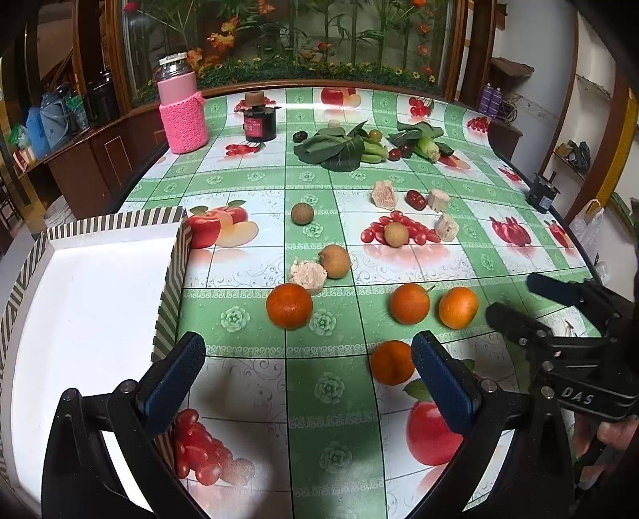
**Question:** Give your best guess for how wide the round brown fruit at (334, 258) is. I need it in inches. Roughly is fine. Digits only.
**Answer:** 1

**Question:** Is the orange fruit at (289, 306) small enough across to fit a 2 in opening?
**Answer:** yes

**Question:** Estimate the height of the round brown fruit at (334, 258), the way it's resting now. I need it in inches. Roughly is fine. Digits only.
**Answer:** 1

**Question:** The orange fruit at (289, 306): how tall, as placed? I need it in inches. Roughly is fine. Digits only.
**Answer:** 1

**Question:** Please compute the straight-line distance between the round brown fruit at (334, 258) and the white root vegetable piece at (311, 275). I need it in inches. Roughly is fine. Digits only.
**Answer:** 1

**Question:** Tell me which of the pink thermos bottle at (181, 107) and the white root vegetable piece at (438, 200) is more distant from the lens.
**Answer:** pink thermos bottle

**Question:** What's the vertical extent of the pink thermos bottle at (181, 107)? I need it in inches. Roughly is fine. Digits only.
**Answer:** 6

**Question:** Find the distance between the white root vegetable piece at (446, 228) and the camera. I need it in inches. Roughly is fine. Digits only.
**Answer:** 9

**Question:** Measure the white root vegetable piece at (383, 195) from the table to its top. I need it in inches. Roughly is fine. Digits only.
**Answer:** 1

